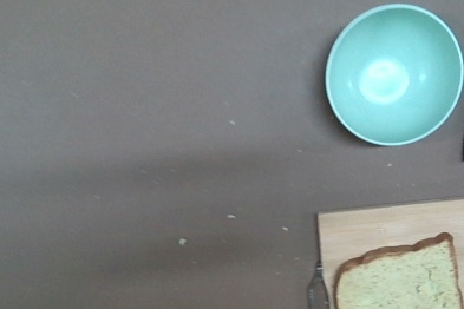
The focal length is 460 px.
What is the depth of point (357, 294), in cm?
53.7
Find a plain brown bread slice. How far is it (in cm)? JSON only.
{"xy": [397, 291], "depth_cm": 53.4}
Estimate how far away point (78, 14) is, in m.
0.493
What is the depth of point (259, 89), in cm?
50.4
